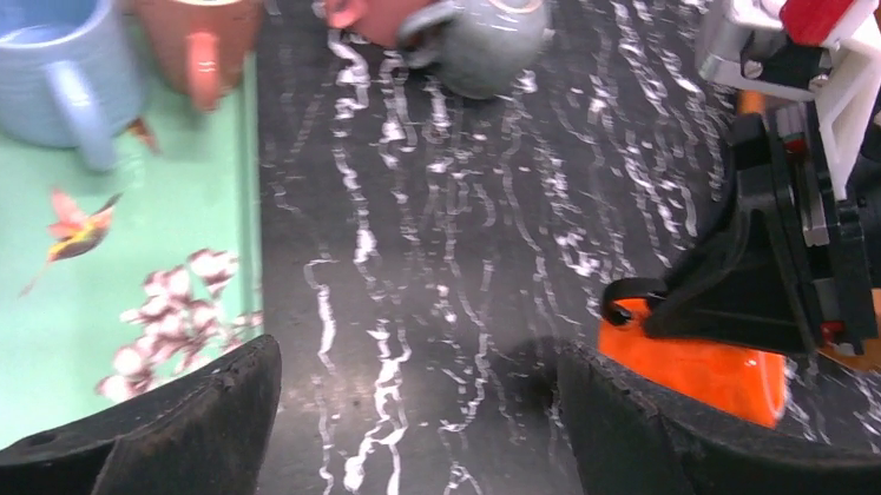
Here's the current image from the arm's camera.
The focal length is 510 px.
1. Is the salmon mug @ <201, 30> left or right of the gripper, and by how much? A rough figure will do.
left: 133 mm
2. Does the green floral tray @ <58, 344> sit on the left-hand side of the gripper in this picture?
yes
3. Quick sanity check: is the handle @ <76, 99> closer than 200 mm to the end effector tips?
no
4. The green floral tray — how far ahead of the fingertips along the approach axis? A rough figure will do.
83 mm
